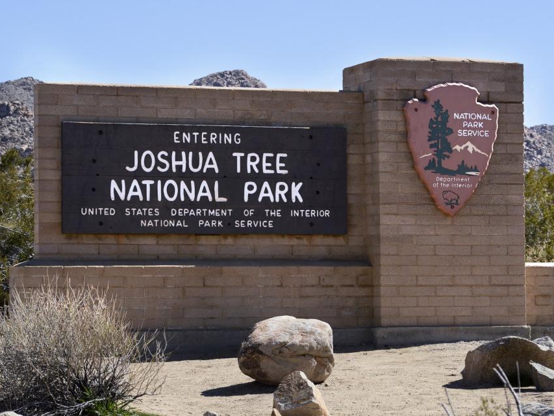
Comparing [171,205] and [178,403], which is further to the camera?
[171,205]

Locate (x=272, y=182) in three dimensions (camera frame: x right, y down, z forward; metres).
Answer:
(-0.07, -0.40, 12.87)

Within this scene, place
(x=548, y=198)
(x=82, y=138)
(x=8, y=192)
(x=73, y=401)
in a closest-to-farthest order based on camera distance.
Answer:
(x=73, y=401) → (x=82, y=138) → (x=8, y=192) → (x=548, y=198)

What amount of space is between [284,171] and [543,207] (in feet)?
42.6

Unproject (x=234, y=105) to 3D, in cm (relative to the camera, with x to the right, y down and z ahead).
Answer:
(-67, -159, 1291)

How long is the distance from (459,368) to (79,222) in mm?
5853

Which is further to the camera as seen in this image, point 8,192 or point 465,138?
point 8,192

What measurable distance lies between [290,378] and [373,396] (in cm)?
153

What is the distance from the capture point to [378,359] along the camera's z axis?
11.7 metres

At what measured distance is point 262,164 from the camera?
12858mm

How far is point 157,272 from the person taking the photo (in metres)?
12.3

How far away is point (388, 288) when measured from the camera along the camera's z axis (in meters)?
12.7

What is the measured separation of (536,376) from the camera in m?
9.00

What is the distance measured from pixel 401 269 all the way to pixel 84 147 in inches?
203

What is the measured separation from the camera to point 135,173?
12.5m

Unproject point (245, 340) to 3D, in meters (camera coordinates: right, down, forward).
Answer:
(-0.36, 1.54, 9.64)

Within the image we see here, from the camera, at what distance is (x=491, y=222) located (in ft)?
42.9

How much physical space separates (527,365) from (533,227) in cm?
1351

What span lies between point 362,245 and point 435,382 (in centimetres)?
363

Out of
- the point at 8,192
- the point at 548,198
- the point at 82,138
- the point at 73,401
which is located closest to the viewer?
the point at 73,401

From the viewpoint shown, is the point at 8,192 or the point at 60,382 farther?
the point at 8,192

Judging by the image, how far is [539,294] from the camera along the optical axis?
44.5 feet

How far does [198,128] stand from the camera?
12.7 metres
